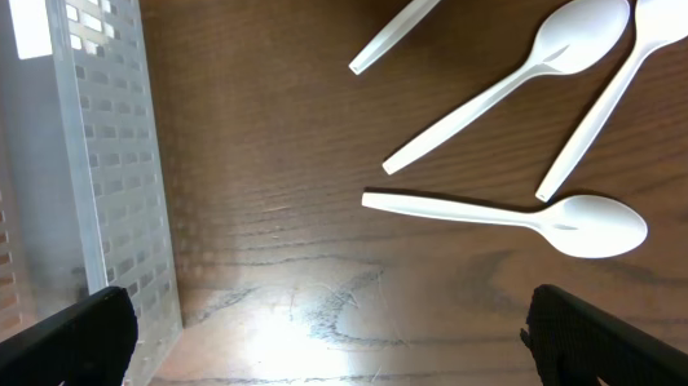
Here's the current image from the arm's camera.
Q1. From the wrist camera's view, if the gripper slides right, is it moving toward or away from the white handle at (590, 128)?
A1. toward

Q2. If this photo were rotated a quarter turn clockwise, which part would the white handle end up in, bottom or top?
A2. bottom

